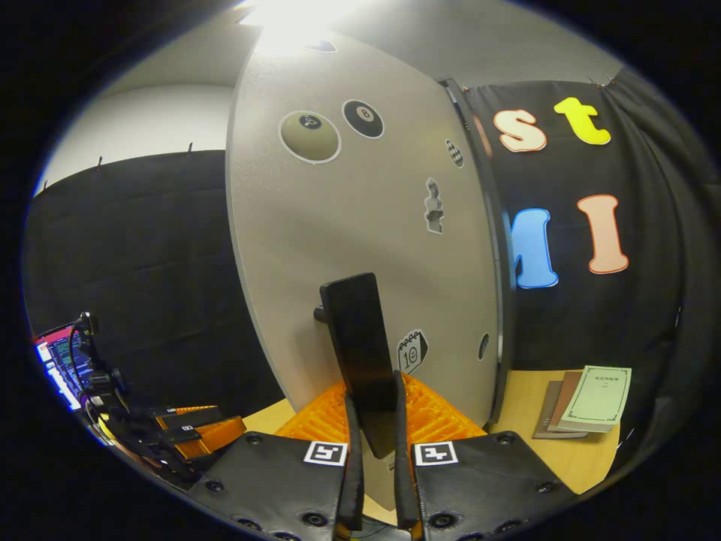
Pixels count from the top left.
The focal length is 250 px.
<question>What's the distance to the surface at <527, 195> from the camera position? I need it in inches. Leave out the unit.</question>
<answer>10.7</answer>
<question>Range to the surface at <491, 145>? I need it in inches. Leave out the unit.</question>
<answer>11.1</answer>
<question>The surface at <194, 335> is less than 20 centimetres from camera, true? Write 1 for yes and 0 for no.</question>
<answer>0</answer>
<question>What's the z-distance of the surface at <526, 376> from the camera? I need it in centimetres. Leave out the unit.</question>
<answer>26.7</answer>
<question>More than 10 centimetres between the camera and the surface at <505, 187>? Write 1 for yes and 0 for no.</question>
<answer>1</answer>
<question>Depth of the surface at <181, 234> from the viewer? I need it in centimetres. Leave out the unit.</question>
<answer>49.8</answer>
